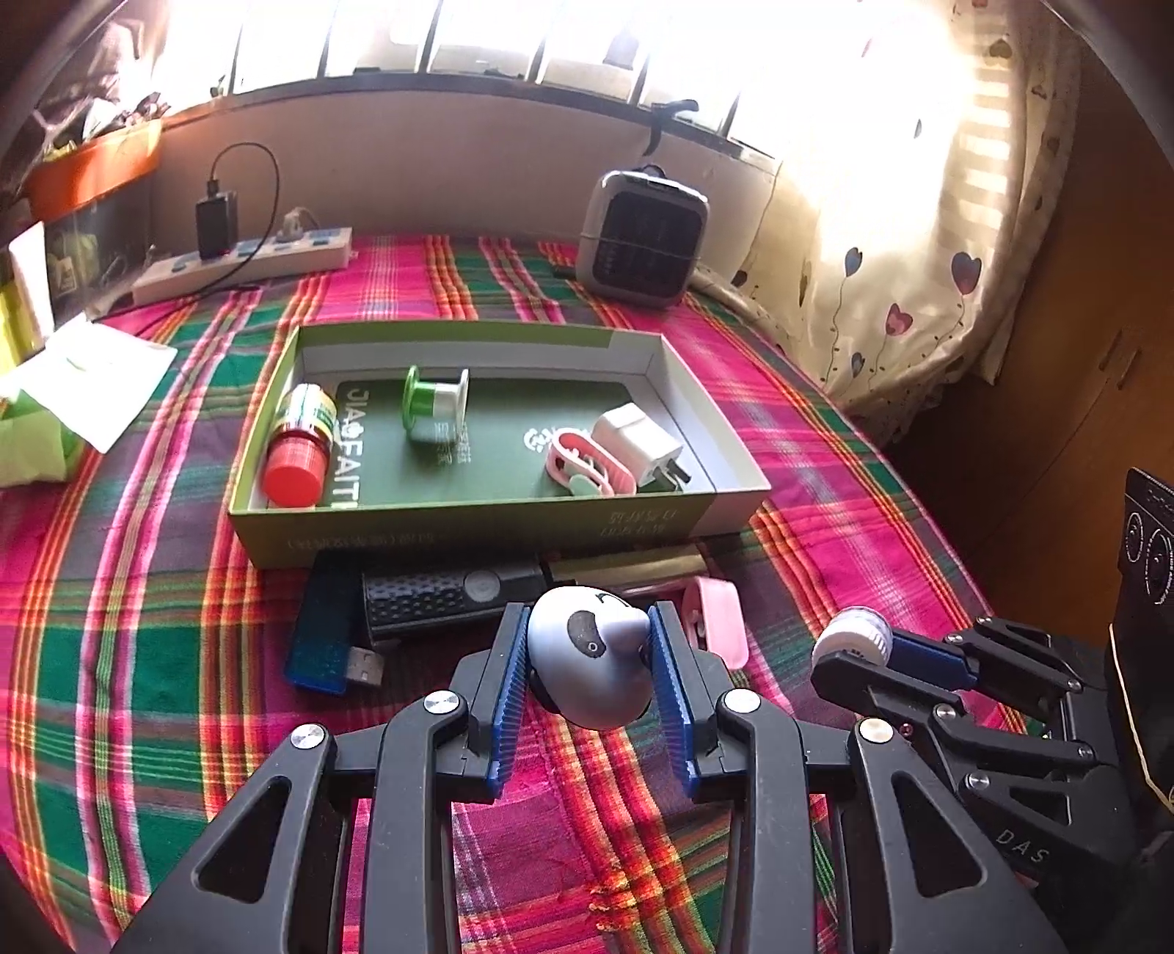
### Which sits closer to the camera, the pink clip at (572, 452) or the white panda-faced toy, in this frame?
white panda-faced toy

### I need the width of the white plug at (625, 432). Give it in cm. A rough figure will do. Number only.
4

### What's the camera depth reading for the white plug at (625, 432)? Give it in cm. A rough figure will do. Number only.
23

